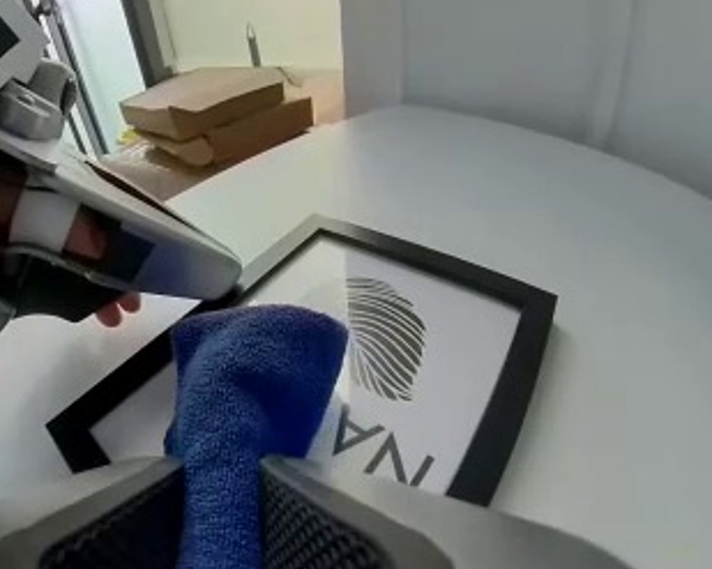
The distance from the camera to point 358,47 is 47.8 cm.
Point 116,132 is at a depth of 144.1 cm.
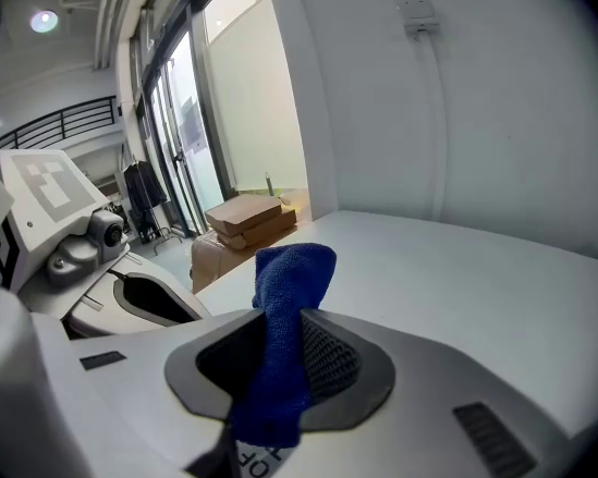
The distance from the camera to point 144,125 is 189.4 cm.
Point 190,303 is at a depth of 11.3 cm.
